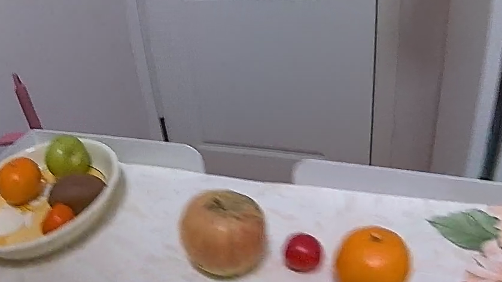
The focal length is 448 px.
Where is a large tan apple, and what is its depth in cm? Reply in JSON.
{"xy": [224, 231], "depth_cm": 33.4}
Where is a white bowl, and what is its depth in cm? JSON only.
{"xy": [106, 194], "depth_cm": 40.8}
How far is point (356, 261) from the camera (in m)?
0.330
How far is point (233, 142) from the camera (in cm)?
153.8
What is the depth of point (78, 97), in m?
1.172
